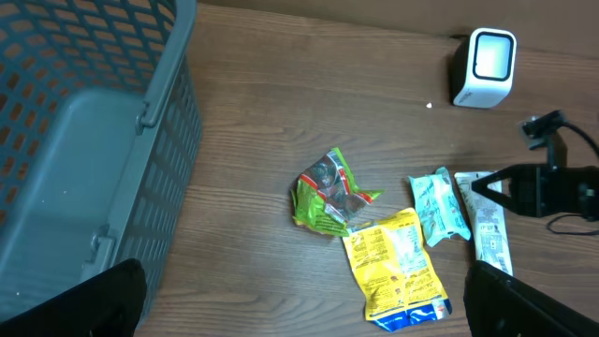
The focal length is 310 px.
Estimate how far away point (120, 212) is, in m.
0.228
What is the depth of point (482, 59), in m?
0.548
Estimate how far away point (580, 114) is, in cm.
62.2
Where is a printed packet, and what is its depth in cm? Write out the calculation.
Pixel: (485, 212)
Opposite edges: (473, 227), (504, 219)
Span in the image = √((504 − 473)² + (227 − 219)²) = 32 px
True span ≈ 5.5 cm
Depth = focal length × true span ÷ span in the image = 310 × 5.5 ÷ 32 = 53.3 cm
